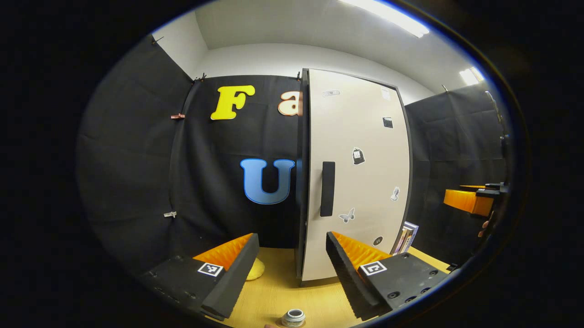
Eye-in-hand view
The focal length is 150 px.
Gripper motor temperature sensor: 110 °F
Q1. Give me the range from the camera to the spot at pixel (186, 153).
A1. 795 mm

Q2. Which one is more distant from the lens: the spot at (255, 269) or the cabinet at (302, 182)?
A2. the spot at (255, 269)

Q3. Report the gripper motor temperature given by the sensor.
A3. The gripper motor temperature is 110 °F.

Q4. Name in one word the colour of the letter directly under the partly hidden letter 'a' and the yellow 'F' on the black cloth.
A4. Blue

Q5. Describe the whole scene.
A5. A gripper with two black and orange fingers faces a pale cabinet-like box with a dark handle and a few stickers, standing on a light wooden surface. Black cloth hangs around it, with colourful letters on the left part. A small round metallic object sits on the surface near the gripper, and ceiling lights shine above.

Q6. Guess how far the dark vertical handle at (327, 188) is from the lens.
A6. 361 mm

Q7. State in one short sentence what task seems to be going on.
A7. The gripper seems to be approaching a cabinet-like box, perhaps to pull its door by the handle.

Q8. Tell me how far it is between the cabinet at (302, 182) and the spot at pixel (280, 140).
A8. 556 mm

